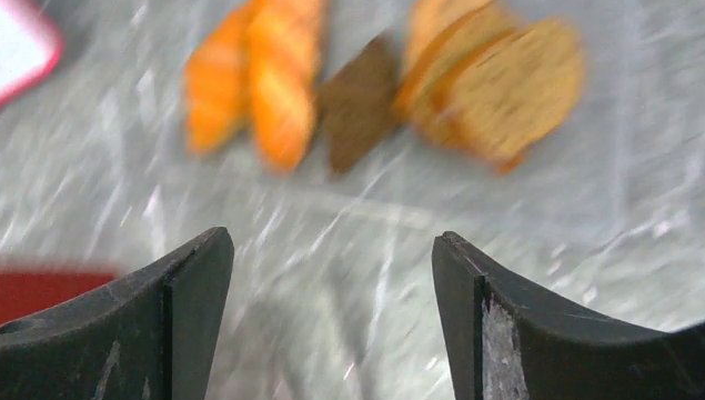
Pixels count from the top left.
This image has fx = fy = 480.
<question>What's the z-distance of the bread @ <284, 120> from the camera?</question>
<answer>373 millimeters</answer>
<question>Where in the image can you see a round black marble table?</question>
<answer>round black marble table not found</answer>
